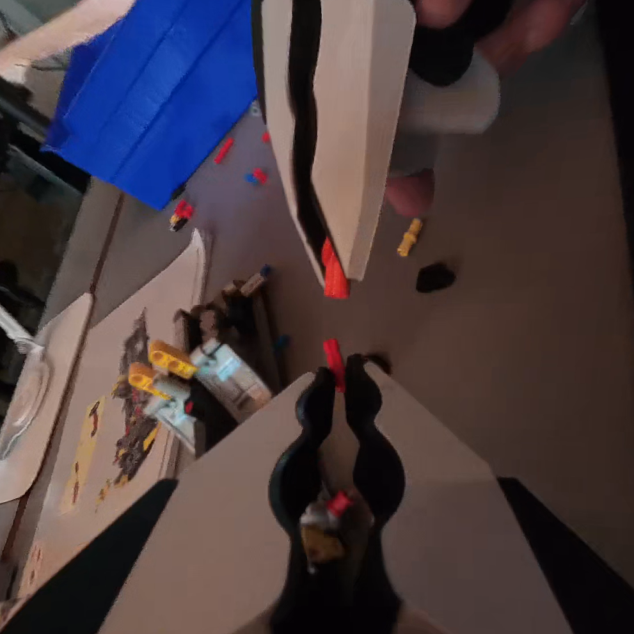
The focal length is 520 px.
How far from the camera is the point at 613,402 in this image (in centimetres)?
14.5

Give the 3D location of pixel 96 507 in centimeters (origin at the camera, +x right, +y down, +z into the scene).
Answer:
(-15.1, 13.3, 33.7)

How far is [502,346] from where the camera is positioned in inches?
7.17

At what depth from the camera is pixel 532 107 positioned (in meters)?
0.235

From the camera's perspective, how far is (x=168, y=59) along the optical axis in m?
0.440

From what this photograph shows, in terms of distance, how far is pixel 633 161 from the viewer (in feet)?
0.549

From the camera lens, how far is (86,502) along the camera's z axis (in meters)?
0.353

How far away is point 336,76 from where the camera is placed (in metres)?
0.147

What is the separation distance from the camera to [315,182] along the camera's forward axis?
151 millimetres

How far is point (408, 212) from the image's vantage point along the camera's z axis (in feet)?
0.649
